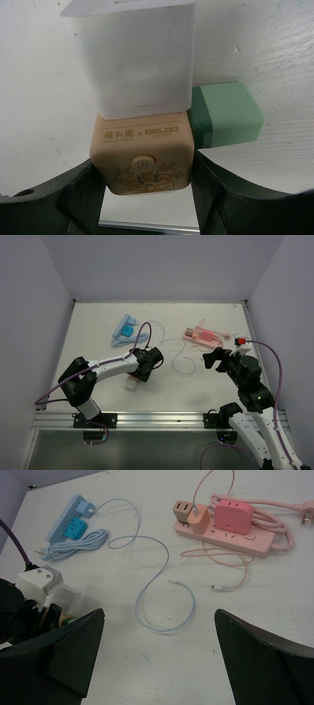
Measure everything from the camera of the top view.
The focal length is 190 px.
In this image, is the socket cube located at (141,153) narrower than 4 cm? No.
What's the camera's distance to the green plug located at (226,115)? A rough figure will do. 11 cm.
